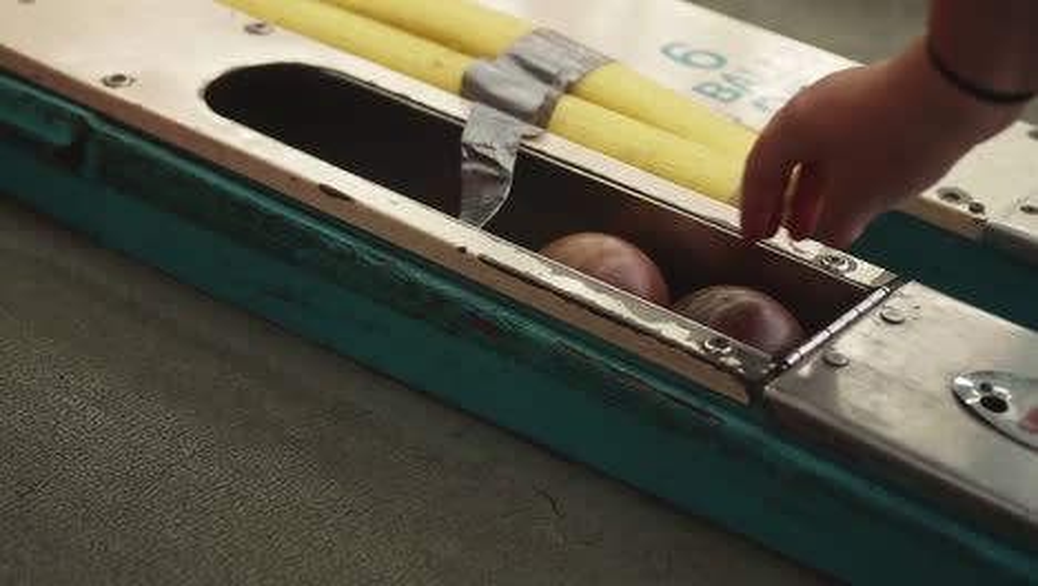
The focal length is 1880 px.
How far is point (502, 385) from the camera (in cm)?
106.2
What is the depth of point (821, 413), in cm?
92.9
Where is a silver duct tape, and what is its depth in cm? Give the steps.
Position in the image: (513, 112)
Endpoints: (462, 218), (555, 32)
Size in pixels = sqrt((555 - 462)^2 + (218 - 32)^2) = 208 px
Actual size: about 13.5 cm
Distance = focal length * actual size / size in pixels = 1880 * 13.5 / 208 = 122.0 cm
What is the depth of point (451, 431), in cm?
109.1
